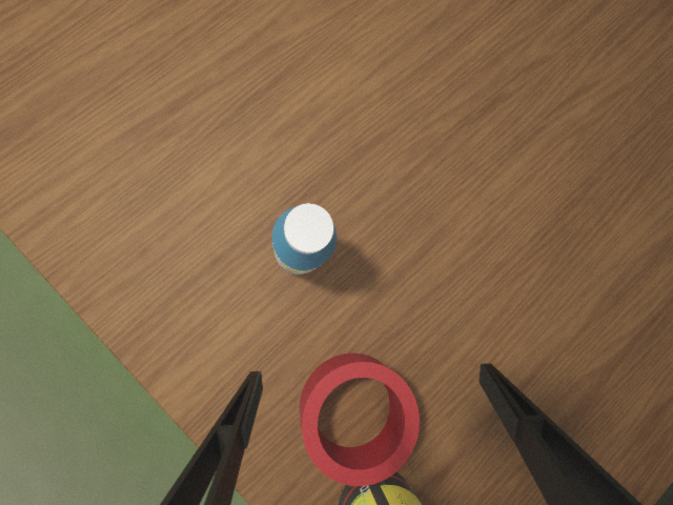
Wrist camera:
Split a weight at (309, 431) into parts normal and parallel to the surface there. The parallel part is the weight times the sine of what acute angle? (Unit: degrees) around 0°
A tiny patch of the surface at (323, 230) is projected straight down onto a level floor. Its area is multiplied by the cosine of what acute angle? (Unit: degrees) around 0°
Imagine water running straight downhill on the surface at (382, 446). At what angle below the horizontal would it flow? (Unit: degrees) around 90°
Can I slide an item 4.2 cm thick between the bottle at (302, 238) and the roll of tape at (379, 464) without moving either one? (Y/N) Y
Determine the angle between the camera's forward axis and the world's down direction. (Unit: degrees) around 10°
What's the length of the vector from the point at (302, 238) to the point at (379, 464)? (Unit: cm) around 21.8 cm
